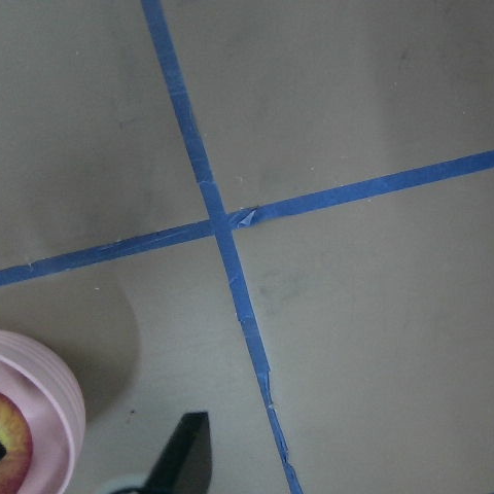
Homework: in the wrist camera image, how far above or below the gripper axis is the apple at pixel 9,445?
A. up by 2.1 in
B. down by 2.1 in
B

hmm, the apple at pixel 9,445... left of my hand or right?
A. right
B. left
B

The apple at pixel 9,445: still ahead of the fingertips after they advance 1 in in the direction they face?
A. Yes
B. No
A

